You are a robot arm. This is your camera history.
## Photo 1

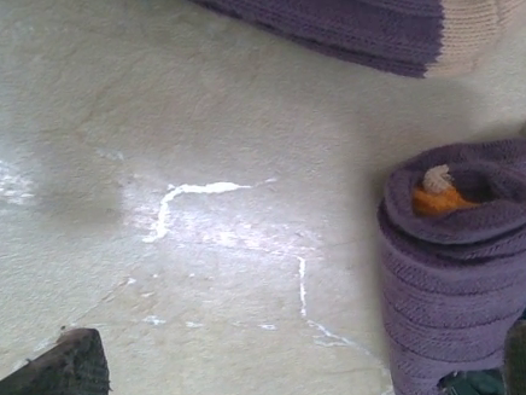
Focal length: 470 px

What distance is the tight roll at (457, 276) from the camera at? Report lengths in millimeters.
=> 118
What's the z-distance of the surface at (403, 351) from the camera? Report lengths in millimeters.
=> 141
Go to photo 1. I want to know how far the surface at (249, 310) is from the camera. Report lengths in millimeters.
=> 152
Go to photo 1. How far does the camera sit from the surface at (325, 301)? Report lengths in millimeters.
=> 157
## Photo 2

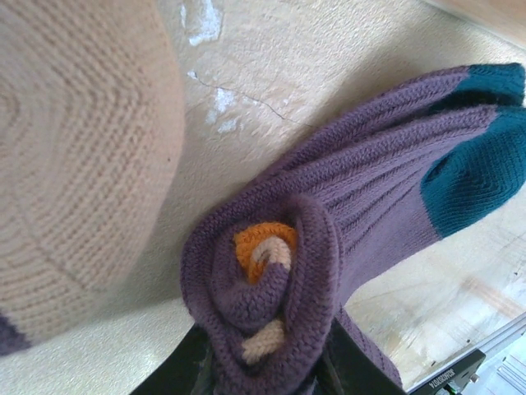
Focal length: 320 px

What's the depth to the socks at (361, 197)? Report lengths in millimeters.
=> 102
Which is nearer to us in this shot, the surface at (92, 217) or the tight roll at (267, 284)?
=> surface at (92, 217)
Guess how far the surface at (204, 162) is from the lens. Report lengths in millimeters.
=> 82
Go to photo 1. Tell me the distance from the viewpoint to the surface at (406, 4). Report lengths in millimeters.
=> 103
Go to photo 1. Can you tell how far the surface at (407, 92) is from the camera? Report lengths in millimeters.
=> 133
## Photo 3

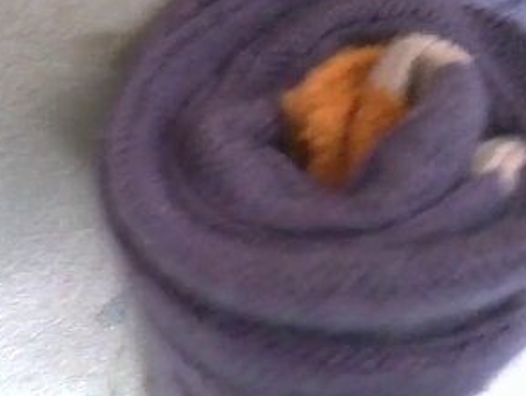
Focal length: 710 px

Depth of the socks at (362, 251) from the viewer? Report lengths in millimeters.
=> 69
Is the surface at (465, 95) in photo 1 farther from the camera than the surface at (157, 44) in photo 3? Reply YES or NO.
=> YES
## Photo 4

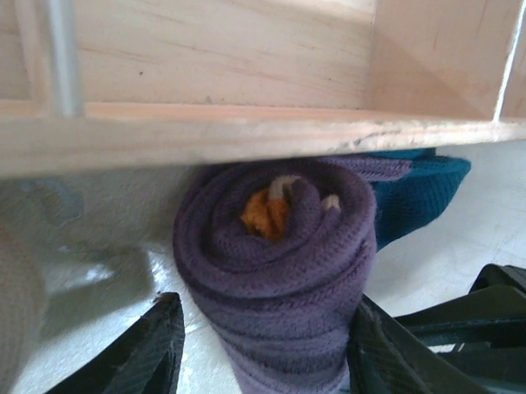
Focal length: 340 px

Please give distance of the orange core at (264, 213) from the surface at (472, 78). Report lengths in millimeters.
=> 73
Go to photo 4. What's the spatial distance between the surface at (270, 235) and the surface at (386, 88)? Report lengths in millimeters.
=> 75
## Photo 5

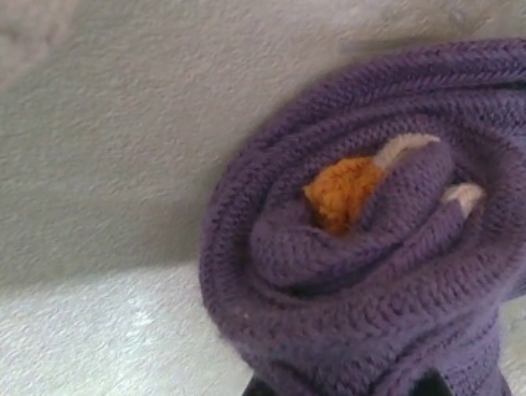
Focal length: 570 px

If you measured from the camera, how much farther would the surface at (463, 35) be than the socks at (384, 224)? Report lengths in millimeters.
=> 24
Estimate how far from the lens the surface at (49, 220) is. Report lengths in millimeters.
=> 87
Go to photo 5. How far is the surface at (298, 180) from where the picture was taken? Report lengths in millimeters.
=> 88
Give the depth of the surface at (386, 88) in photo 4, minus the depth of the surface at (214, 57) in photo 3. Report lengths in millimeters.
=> 38
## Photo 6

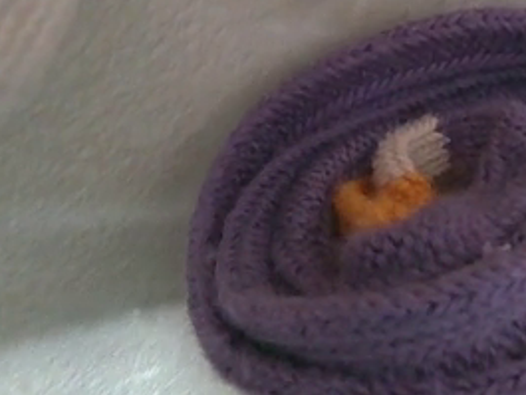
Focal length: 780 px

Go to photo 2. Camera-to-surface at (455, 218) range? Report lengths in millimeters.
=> 132
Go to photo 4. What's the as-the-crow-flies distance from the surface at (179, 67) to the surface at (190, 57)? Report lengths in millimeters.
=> 4
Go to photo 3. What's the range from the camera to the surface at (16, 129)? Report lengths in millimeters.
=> 78
